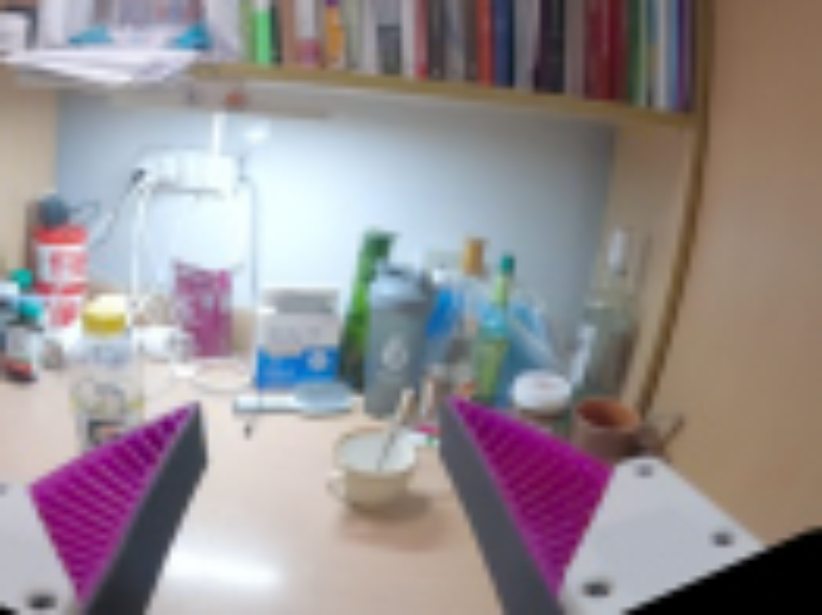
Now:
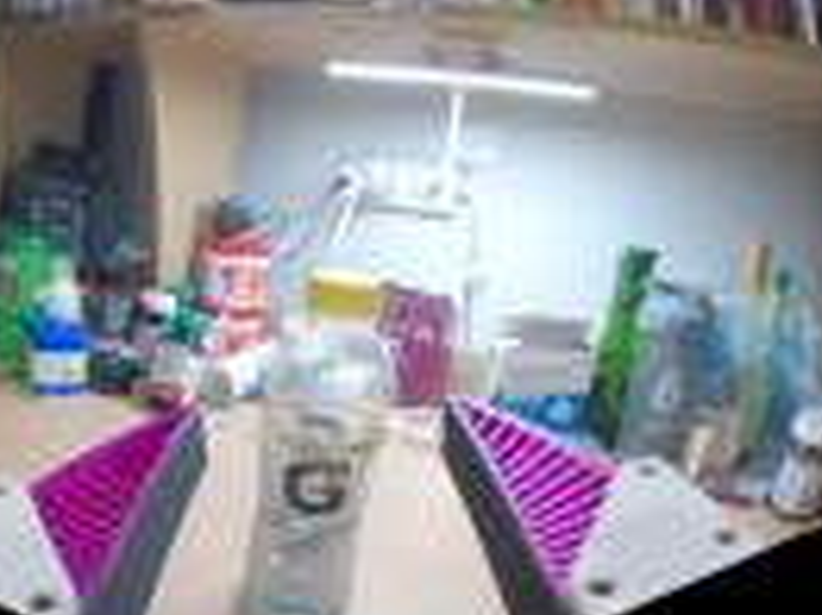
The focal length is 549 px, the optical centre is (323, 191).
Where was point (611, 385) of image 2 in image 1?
[360, 342]
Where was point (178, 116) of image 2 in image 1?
[4, 132]
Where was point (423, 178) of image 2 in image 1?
[207, 166]
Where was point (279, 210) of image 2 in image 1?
[90, 201]
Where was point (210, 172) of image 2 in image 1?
[34, 172]
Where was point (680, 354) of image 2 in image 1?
[403, 324]
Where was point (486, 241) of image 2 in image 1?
[265, 215]
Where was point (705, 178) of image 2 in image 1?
[461, 160]
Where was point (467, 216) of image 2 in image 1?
[248, 195]
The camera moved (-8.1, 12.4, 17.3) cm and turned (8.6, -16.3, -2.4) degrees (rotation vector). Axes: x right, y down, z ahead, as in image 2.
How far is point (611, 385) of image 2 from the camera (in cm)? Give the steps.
Same point in image 1: (360, 342)
Lens distortion: too large to triangulate
Depth by eye ≈ 57.0 cm
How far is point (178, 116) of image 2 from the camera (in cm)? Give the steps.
Same point in image 1: (4, 132)
Lens distortion: too large to triangulate
Depth by eye ≈ 74.2 cm
